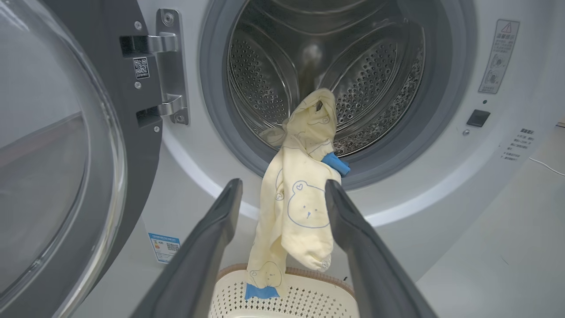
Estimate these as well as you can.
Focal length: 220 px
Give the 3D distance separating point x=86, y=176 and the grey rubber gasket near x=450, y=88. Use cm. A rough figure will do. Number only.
39
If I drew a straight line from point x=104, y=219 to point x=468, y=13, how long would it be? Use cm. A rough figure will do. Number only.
39
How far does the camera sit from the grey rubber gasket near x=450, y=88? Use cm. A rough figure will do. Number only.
25
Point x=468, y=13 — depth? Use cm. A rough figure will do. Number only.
21
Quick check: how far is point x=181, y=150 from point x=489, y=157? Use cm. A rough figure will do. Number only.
44
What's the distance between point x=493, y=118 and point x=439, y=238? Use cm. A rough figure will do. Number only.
23
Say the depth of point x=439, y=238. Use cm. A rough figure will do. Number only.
38
